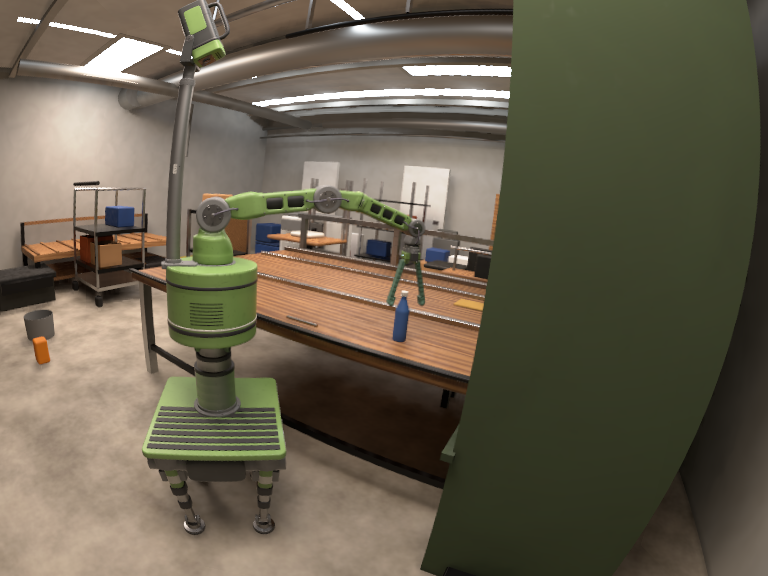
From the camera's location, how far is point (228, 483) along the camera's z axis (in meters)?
1.59

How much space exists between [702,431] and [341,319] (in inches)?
90.48

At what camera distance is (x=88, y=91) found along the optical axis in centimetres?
420.7

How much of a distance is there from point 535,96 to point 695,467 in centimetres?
229.5

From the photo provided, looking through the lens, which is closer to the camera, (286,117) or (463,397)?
(463,397)

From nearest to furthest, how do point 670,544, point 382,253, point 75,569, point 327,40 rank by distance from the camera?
point 75,569
point 670,544
point 327,40
point 382,253

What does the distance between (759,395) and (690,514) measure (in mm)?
804

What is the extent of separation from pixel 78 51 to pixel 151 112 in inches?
91.76

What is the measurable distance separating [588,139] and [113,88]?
6.96 metres

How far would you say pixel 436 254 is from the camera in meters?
5.41

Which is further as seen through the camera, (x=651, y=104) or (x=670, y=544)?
(x=670, y=544)

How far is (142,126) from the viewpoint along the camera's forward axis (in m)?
5.35

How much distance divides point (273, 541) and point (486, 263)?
3.20 metres

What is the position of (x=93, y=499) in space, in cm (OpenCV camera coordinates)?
(-135.2, 98.4, 120.7)

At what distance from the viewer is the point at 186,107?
3.468ft

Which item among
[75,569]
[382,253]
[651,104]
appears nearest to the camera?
[651,104]

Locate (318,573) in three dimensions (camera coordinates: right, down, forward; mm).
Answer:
(-255, 1111, 1174)

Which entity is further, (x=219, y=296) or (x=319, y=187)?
(x=319, y=187)

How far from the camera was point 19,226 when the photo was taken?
375.4cm

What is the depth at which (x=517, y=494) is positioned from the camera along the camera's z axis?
39.93 inches

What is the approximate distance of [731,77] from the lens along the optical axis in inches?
22.31

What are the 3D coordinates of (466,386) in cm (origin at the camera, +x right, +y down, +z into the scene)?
(29.5, 35.2, 130.8)

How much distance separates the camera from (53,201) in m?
4.21
